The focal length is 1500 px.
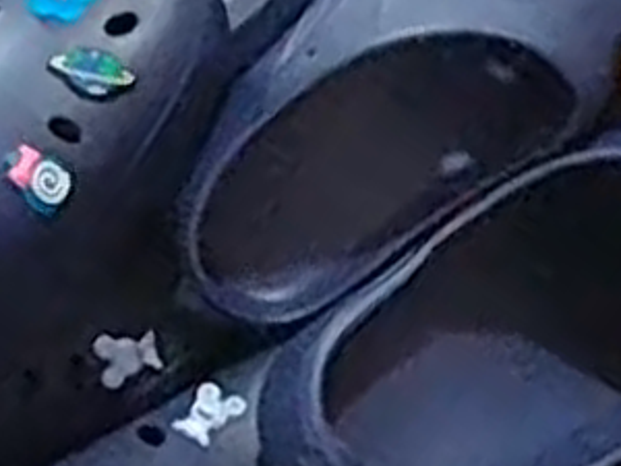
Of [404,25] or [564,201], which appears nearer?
[404,25]

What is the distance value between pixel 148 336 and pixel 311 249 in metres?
0.073

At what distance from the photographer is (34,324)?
521 mm

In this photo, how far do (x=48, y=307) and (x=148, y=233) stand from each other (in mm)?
54

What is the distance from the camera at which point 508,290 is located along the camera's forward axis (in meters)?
0.595

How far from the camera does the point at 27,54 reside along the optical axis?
0.524 m

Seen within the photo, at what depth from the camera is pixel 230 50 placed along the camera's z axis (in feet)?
1.888

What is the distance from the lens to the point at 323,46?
54.4 cm

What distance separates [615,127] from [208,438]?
0.595 feet

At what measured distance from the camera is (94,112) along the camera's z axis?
511 mm

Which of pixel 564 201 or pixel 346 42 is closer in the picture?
pixel 346 42

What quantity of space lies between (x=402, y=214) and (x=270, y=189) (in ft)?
0.170

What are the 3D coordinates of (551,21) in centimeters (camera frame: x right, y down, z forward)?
(8.2, -7.2, 52.7)

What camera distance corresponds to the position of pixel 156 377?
0.578m

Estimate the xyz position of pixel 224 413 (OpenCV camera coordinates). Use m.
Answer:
(-0.031, 0.066, 0.547)

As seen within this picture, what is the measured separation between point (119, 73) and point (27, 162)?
0.051 metres

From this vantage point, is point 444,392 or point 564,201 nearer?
point 444,392

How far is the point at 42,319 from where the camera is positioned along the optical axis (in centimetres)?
52.6

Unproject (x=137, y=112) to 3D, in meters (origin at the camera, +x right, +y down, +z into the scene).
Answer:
(-0.060, -0.042, 0.518)

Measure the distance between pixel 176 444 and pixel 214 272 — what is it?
0.065 metres

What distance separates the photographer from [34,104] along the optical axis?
0.516 m
